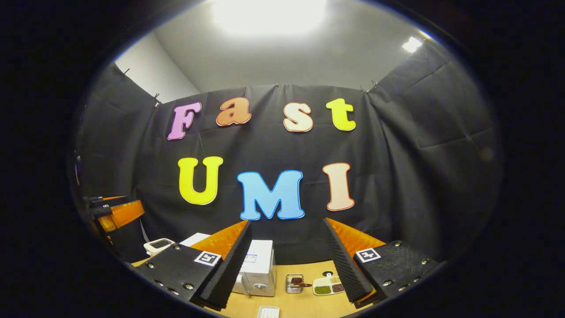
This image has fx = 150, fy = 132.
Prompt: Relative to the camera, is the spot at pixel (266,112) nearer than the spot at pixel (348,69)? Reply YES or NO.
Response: YES

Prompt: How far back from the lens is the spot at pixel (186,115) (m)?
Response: 0.750

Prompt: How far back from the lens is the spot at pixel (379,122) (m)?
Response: 0.760

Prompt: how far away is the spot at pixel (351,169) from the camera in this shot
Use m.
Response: 0.711

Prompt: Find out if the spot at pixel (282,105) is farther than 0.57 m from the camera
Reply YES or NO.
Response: YES

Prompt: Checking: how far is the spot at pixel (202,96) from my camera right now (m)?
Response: 0.789

